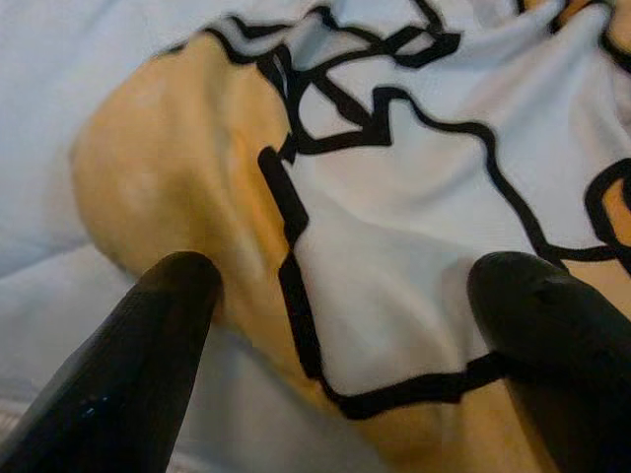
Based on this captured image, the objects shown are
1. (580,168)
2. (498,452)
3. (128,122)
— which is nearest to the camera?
(498,452)

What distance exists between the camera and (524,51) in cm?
13.7

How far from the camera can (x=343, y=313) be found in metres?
0.084

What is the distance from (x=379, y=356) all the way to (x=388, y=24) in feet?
0.375

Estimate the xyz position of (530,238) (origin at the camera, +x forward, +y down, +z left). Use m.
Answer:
(0.116, 0.002, -0.062)

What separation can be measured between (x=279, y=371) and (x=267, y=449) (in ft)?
0.092

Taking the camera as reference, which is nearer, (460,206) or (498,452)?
(498,452)

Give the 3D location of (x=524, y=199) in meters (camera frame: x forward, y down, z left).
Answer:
(0.120, -0.010, -0.063)

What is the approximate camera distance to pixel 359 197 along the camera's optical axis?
11.1 centimetres

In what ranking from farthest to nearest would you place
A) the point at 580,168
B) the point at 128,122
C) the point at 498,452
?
the point at 580,168 > the point at 128,122 > the point at 498,452

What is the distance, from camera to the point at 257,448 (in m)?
0.107

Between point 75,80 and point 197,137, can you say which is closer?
point 197,137

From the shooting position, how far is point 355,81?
0.411ft

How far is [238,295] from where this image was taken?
3.76 inches

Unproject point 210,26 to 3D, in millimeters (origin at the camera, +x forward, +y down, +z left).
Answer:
(121, -63, 32)

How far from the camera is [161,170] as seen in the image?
97mm

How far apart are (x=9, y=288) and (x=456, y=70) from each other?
150mm

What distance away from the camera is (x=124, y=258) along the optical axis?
0.106 metres

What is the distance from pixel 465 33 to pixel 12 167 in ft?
0.493

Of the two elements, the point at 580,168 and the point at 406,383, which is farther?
the point at 580,168

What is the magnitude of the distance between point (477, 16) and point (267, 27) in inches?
3.02

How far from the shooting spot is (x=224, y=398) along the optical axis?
0.108 m

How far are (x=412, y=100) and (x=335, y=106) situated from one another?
26mm
